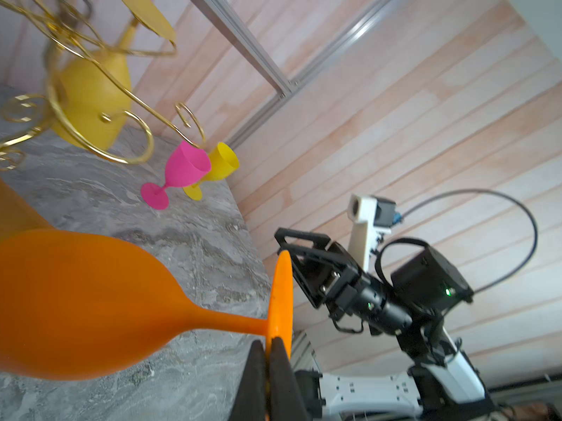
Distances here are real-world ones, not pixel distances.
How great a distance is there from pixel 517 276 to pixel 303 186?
630mm

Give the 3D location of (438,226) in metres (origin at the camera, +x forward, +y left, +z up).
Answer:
(0.723, -0.458, -0.046)

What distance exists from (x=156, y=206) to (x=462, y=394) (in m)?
0.709

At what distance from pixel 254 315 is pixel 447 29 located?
3.100 ft

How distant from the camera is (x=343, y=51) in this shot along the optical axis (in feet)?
2.682

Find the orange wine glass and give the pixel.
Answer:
[56, 302]

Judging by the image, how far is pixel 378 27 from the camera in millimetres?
782

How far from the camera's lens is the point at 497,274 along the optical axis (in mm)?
670

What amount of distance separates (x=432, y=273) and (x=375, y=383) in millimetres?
335

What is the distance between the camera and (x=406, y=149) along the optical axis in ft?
2.484

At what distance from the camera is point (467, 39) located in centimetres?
70.1

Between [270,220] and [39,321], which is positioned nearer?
[39,321]

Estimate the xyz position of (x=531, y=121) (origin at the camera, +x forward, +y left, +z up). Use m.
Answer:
(0.651, -0.634, 0.210)

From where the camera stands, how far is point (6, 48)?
399mm

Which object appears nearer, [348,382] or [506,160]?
[348,382]

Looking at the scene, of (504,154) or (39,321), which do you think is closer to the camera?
(39,321)

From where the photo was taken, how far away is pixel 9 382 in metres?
0.256

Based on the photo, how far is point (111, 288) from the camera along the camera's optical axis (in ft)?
0.387
